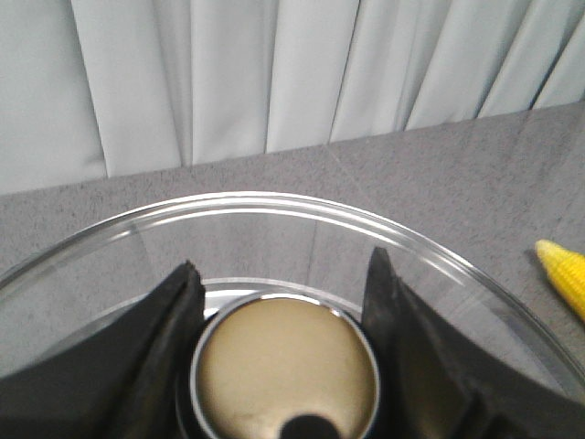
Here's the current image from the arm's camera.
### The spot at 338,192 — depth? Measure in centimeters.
53.0

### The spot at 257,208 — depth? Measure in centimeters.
20.9

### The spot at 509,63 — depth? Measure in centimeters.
64.3

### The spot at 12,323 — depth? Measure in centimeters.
17.6

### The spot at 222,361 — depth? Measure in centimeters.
9.7

